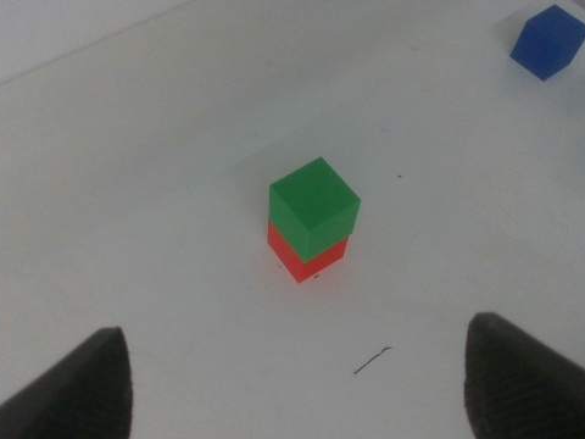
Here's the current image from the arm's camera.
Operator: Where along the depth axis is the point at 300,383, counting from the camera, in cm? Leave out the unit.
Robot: 43.3
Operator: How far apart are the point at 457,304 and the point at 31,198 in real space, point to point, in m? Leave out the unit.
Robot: 0.403
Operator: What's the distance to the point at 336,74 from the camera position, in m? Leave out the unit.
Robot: 0.616
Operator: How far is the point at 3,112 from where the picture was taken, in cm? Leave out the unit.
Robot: 58.1
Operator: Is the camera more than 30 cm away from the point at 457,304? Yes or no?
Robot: yes
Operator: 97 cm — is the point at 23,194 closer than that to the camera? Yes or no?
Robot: yes
